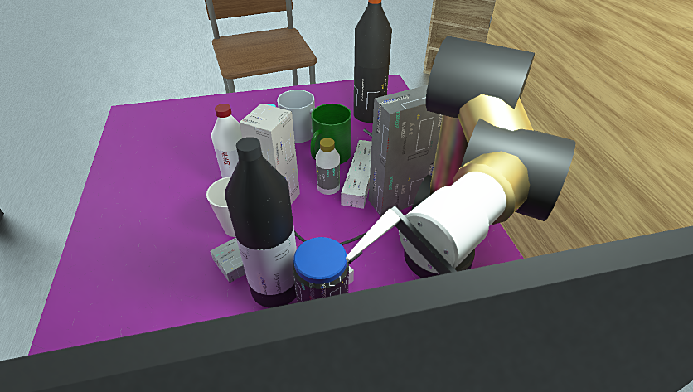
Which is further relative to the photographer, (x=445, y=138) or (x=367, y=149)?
(x=367, y=149)

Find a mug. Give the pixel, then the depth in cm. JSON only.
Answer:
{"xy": [299, 113], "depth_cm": 99.0}

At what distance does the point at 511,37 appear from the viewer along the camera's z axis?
1186 millimetres

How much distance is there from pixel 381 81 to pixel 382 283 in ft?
1.744

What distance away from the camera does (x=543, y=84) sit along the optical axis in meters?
1.082

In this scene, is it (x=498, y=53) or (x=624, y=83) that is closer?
(x=498, y=53)

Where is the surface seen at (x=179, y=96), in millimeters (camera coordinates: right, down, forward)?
(-1031, -613, 2564)

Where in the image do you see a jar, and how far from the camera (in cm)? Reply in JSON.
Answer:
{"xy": [320, 269], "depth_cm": 57.8}

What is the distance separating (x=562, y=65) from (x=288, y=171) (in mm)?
712

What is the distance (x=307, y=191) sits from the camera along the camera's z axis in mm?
917

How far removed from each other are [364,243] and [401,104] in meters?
0.406

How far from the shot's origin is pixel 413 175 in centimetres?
82.0

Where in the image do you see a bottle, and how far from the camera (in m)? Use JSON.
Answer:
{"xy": [327, 167], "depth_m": 0.857}

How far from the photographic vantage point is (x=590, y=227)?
99.6 cm

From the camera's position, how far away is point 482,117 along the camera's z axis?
0.481 meters

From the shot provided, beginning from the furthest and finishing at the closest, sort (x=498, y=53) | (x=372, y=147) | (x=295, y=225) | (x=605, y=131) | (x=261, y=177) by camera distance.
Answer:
1. (x=605, y=131)
2. (x=295, y=225)
3. (x=372, y=147)
4. (x=261, y=177)
5. (x=498, y=53)

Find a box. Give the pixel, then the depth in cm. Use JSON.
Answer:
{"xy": [358, 176], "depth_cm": 89.8}

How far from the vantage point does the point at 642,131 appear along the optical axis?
0.819 metres

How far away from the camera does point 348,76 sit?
9.042 ft

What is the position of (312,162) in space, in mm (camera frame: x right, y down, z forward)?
(-80, -79, 989)

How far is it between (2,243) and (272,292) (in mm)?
1663
